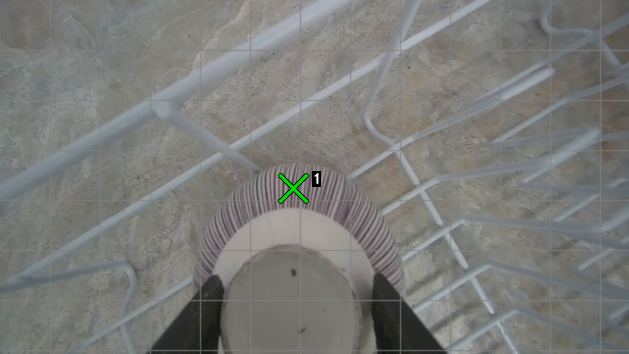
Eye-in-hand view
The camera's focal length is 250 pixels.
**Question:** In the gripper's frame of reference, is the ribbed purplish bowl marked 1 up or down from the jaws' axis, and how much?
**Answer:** 3.1 cm up

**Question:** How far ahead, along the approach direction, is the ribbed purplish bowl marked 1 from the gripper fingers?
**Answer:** 1.9 cm

